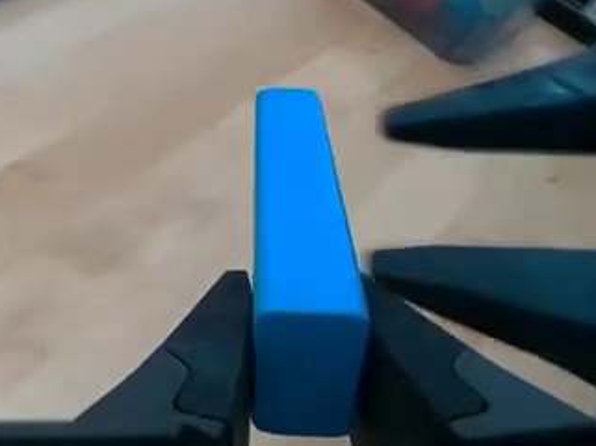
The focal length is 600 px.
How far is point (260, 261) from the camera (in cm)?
8.6
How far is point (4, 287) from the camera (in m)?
0.270
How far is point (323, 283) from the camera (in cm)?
8.0
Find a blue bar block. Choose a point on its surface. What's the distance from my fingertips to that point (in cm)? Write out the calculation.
Where the fingertips would meet: at (287, 308), depth ≈ 11.0 cm
Blue bar block: at (310, 329), depth ≈ 7.7 cm
Ahead = object depth - fingertip depth = 7.7 - 11.0 = -3.3 cm
Right of the fingertips ≈ 0.0 cm
Down from the fingertips ≈ -0.3 cm
Straight-line distance = sqrt(ahead^2 + right^2 + down^2) = sqrt((-3.3)^2 + 0.0^2 + (-0.3)^2) = 3.3 cm
